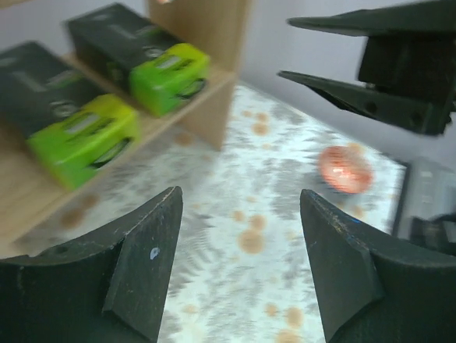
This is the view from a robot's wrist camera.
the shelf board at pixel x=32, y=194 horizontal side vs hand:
left
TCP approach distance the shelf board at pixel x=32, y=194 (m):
0.091
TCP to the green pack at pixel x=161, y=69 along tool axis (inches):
10.1
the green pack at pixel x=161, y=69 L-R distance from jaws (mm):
106 left
